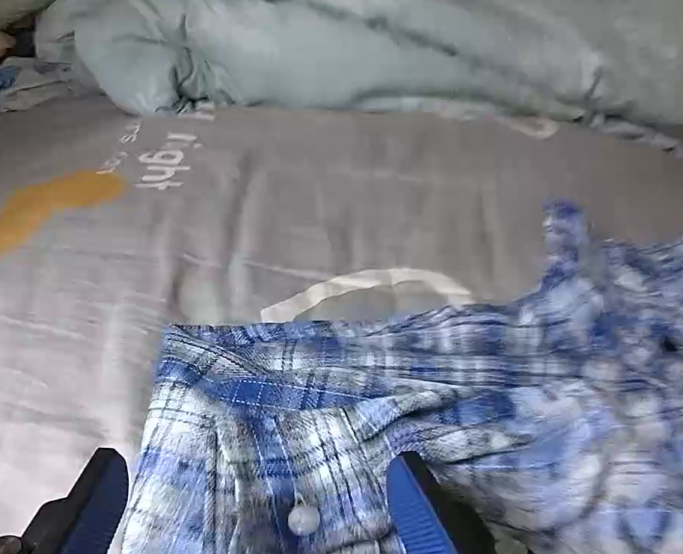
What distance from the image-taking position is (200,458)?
156mm

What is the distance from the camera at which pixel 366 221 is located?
32.0 centimetres

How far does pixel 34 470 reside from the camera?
156 mm

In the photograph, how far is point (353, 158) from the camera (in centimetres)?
38.6

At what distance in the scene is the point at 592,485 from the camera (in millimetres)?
139

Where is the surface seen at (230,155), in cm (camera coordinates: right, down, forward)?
(-9.2, -10.8, 38.2)

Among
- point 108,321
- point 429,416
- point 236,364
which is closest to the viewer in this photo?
point 429,416

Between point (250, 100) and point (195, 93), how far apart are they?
63 mm

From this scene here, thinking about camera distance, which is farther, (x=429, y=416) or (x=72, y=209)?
(x=72, y=209)

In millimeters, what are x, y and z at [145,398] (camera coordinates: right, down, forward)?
(-91, 56, 195)

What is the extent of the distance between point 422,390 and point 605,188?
1.065ft

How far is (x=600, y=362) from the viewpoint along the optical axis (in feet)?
0.734

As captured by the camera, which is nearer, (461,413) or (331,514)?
(331,514)

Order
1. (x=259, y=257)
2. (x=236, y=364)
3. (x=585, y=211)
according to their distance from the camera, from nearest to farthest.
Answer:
(x=236, y=364), (x=259, y=257), (x=585, y=211)

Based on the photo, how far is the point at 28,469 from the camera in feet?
0.513

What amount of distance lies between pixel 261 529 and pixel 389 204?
25.2 centimetres

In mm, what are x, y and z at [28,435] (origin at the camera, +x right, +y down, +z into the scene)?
(-145, 72, 169)

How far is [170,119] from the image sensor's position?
43.5 cm

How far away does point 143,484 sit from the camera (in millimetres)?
147

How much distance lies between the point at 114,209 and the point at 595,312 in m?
0.335

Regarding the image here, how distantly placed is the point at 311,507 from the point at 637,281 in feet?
0.879

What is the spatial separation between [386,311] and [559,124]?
1.214ft

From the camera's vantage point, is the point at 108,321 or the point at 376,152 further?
the point at 376,152
